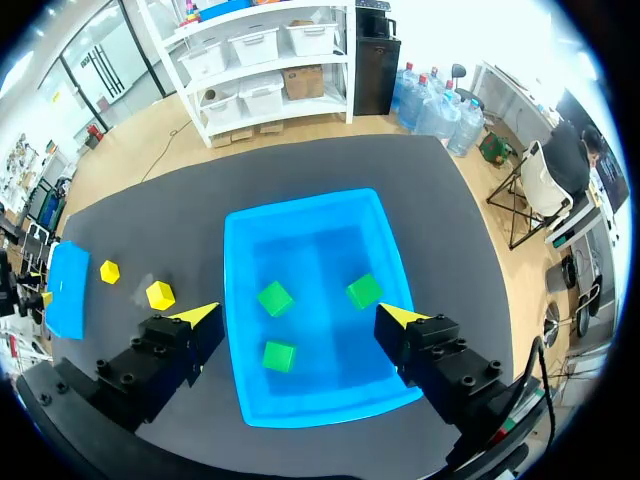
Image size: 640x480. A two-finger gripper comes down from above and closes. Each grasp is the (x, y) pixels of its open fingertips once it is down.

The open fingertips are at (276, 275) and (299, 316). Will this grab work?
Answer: Yes

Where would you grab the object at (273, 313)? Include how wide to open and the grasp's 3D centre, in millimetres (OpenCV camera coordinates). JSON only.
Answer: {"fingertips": [[277, 279], [286, 321]], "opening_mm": 51, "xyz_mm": [-30, 78, 239]}

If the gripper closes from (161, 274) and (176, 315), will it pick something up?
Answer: Yes

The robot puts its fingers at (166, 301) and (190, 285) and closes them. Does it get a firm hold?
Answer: No

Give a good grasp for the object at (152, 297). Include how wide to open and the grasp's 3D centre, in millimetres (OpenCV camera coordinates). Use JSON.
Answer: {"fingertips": [[156, 278], [168, 321]], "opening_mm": 73, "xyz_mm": [-220, 99, 253]}

